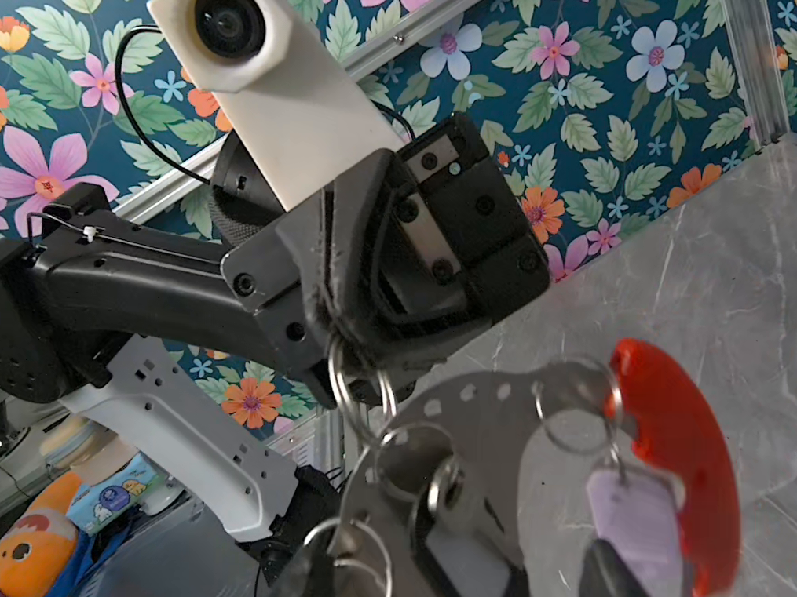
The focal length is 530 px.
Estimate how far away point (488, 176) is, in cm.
18.6
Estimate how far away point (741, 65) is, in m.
0.770
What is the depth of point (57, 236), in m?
0.327
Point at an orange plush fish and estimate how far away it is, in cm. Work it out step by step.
Position in the image: (31, 557)
Edges: (14, 525), (67, 564)
Size in pixels = sqrt((67 - 14)**2 + (564 - 525)**2) = 66 px
Physical size ~ 9.7 cm
Distance = focal length * physical size / size in pixels = 530 * 9.7 / 66 = 77.9 cm
